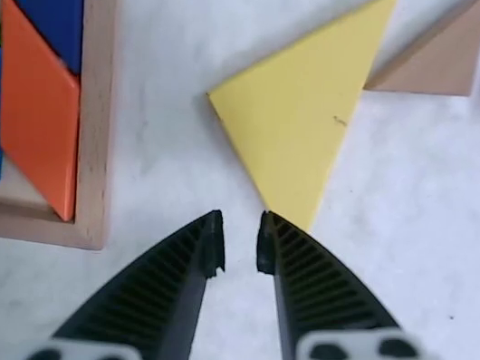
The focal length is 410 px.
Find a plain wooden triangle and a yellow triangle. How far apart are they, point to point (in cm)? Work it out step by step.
Plain wooden triangle: at (445, 53), depth ≈ 12.7 cm
Yellow triangle: at (304, 121), depth ≈ 13.5 cm
Difference in the image plane ≈ 4.6 cm
Depth difference = 13.5 − 12.7 = 0.8 cm
Distance = √(difference in the image plane² + depth difference²) = √(4.6² + 0.8²) = 4.7 cm
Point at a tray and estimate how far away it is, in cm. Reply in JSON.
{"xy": [100, 84], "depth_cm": 13.9}
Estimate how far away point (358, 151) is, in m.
0.143
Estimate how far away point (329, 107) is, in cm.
13.3
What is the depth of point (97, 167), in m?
0.148
